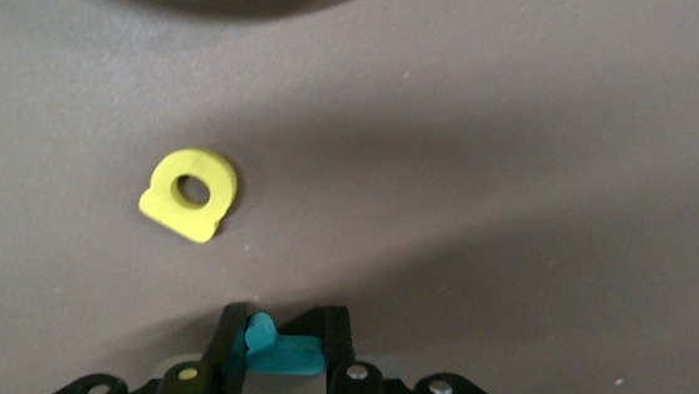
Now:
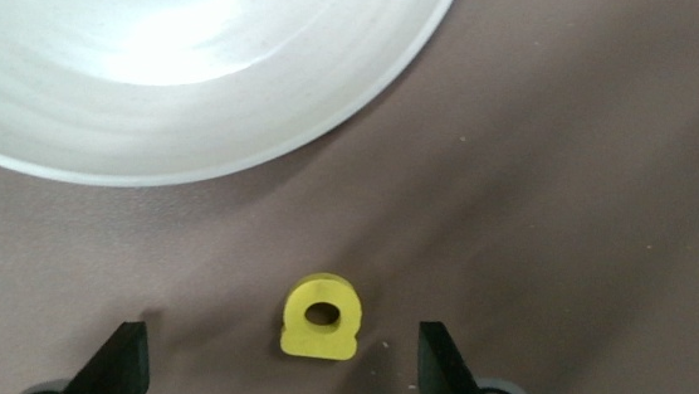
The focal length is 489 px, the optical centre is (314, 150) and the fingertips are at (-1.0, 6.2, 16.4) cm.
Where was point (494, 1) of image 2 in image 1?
out of view
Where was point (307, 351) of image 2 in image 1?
[162, 217]
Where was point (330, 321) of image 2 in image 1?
[197, 198]
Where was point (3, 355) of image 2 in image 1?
out of view
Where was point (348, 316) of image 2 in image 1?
[217, 201]
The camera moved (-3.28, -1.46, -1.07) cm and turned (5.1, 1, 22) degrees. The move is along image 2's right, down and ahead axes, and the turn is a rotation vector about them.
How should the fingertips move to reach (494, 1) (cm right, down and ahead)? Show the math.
In image 1: out of view, so can't triangulate
Estimated depth: about 16.6 cm
Right of the camera = (x - centre x) * depth / focal length = (494 - 314) * 16.6 / 489 = 6.1 cm
Down from the camera = (y - centre y) * depth / focal length = (1 - 150) * 16.6 / 489 = -5.1 cm
Offset = (right, down, depth) - fingertips = (6.1, -5.1, 16.6) - (-1.0, 6.2, 16.4) = (7.1, -11.3, 0.2) cm
Would closing now pinch that exact spot? no
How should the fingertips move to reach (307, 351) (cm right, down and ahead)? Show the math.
In image 1: (162, 217)
Lens distortion: small
Corrected for the turn = (162, 217) rotated by (-5.1, -1, -22) degrees = (195, 317)
Parallax in x = 195 - 307 = -112 px
Pixels from centre = 195 - 314 = -119 px
Depth = (focal length * move right - pixels from centre * move ahead) / parallax = (489 * (-3.28) - (-119) * (-1.07)) / (-112) = (-1603.92 - 127.33) / (-112) = -1731.25 / (-112) = 15.5 cm
Right of the camera = (x - centre x) * depth / focal length = (307 - 314) * 15.5 / 489 = -0.2 cm
Down from the camera = (y - centre y) * depth / focal length = (351 - 150) * 15.5 / 489 = 6.4 cm
Offset = (right, down, depth) - fingertips = (-0.2, 6.4, 15.5) - (-1.0, 6.2, 16.4) = (0.8, 0.2, -0.9) cm
Would closing now pinch that exact spot? yes
